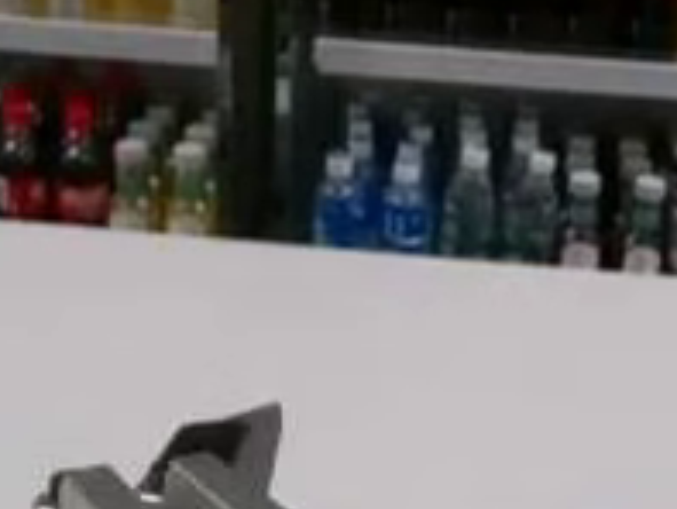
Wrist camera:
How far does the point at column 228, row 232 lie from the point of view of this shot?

1.35 metres

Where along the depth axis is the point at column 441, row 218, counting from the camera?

1.41 metres

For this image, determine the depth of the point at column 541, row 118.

1.52 metres

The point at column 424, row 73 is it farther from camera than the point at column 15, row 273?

yes

